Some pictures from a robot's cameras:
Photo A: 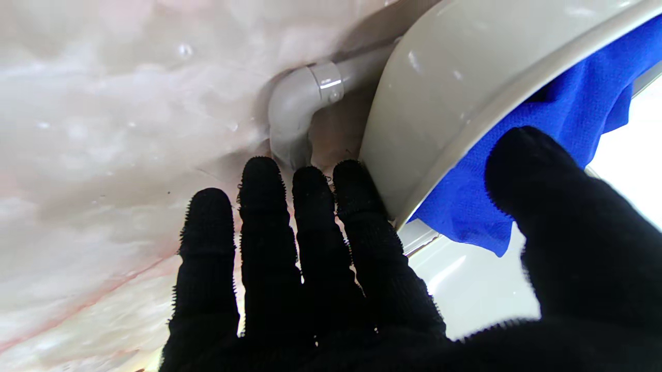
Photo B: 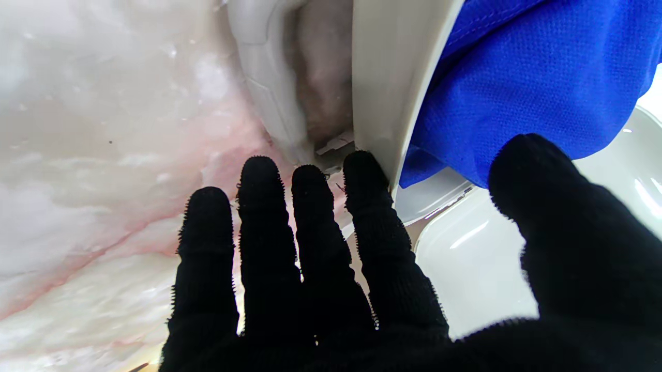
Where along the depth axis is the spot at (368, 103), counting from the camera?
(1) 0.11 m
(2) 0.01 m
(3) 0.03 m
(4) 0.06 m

(1)

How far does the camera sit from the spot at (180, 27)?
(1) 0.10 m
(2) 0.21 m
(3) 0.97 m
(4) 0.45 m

(1)

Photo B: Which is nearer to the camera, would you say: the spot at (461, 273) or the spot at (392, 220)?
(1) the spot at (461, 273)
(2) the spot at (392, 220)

(2)

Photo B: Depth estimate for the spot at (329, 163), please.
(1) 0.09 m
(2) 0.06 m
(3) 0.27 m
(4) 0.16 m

(4)

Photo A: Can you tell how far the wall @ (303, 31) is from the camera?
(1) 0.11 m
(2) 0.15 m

(1)

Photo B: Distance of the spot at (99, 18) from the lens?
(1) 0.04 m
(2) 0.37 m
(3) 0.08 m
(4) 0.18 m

(3)

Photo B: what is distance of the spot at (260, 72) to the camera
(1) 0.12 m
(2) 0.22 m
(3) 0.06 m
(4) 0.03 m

(1)

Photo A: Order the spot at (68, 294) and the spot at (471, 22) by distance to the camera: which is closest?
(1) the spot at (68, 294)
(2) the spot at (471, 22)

(2)

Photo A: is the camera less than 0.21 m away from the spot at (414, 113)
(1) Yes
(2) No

(1)

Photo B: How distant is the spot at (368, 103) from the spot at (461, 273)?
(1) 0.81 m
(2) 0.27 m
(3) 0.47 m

(2)

